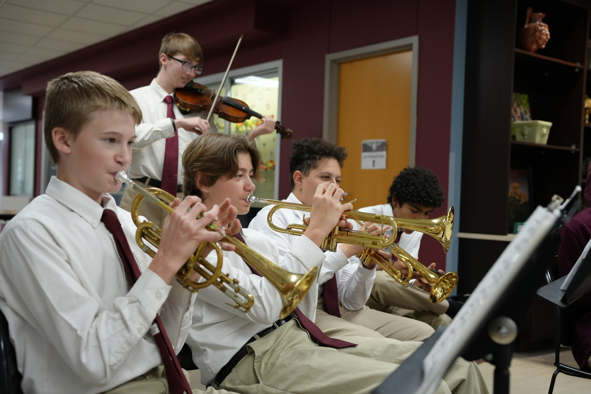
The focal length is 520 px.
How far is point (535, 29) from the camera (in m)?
3.752
